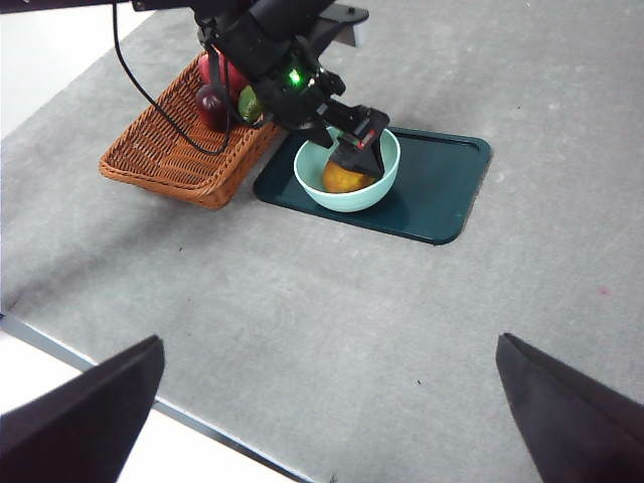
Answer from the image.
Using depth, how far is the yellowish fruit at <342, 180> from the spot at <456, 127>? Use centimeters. 18.4
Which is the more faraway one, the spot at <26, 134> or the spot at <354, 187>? spot at <26, 134>
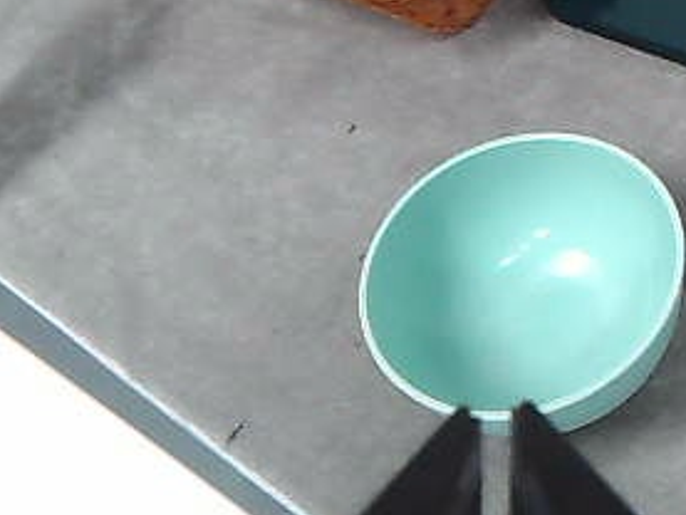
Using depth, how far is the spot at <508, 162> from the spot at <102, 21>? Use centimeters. 32.3
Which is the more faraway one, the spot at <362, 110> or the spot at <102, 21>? spot at <102, 21>
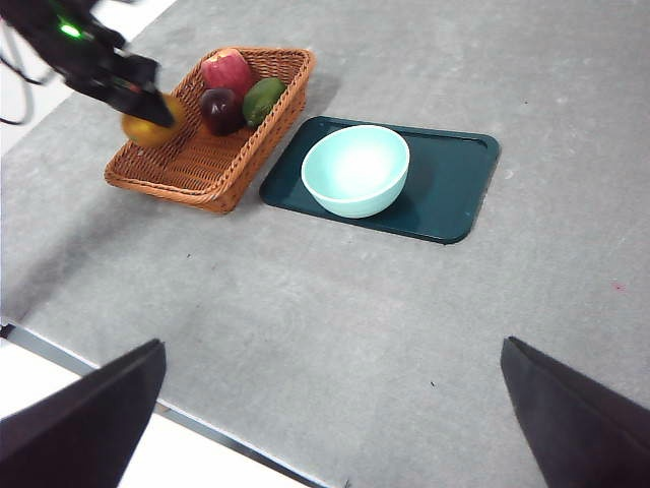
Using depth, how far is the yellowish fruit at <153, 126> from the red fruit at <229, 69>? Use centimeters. 15.5
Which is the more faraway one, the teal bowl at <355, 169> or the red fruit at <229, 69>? red fruit
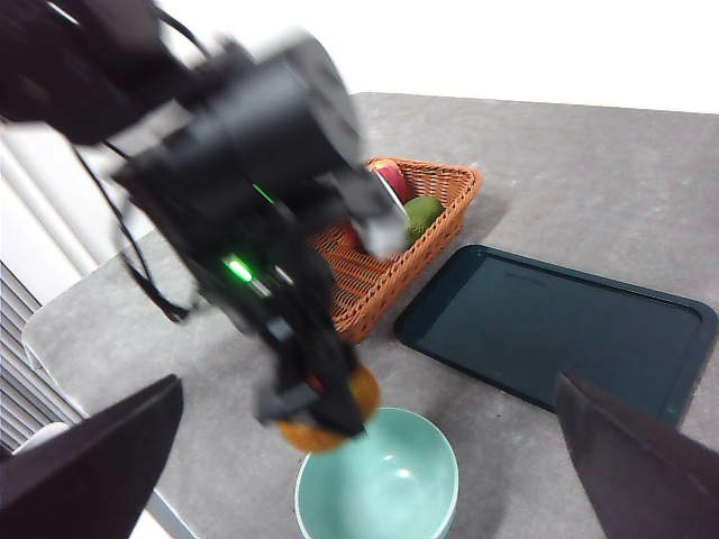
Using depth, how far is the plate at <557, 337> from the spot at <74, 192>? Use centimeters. 134.9
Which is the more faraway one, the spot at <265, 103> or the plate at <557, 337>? plate at <557, 337>
